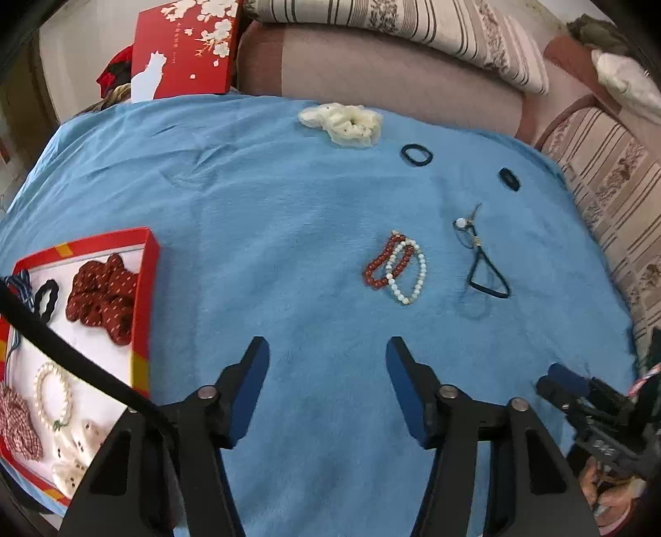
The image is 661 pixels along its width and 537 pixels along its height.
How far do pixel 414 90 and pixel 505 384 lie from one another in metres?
0.562

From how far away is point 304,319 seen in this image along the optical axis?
20.0 cm

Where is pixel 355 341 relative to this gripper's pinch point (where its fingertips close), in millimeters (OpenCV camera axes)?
(21, 17, 67)

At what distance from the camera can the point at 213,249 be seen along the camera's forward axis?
0.216 metres

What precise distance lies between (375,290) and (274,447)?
155 mm

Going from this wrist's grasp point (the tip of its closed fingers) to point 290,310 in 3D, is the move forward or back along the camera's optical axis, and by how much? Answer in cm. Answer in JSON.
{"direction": "forward", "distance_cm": 7.2}

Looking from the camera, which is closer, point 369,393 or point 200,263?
point 369,393

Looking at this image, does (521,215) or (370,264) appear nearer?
(370,264)

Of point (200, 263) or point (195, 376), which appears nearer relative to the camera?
point (195, 376)

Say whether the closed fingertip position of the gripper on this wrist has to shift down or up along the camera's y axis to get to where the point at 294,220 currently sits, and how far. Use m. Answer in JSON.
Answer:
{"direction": "up", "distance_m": 0.090}

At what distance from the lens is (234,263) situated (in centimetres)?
21.3

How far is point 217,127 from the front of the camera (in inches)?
12.39

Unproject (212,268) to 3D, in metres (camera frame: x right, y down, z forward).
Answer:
(-0.103, -0.007, 0.208)

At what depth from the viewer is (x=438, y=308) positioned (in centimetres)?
22.3

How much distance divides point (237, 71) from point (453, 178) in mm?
481

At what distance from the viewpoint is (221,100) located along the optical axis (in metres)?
0.367

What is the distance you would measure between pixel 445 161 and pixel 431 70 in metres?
0.262

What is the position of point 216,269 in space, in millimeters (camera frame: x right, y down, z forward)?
(-99, -6, 208)

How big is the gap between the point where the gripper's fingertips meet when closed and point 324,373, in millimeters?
63

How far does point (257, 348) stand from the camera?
0.339ft

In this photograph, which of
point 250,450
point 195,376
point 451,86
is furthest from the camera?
point 451,86

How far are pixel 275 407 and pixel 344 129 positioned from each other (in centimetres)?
34.8

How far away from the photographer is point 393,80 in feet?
1.328

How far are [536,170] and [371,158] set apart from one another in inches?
19.47

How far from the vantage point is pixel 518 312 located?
23.5 cm

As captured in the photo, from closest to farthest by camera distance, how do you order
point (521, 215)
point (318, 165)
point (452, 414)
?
point (452, 414) → point (318, 165) → point (521, 215)

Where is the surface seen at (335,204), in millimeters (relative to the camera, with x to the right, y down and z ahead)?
(7, -76, 262)
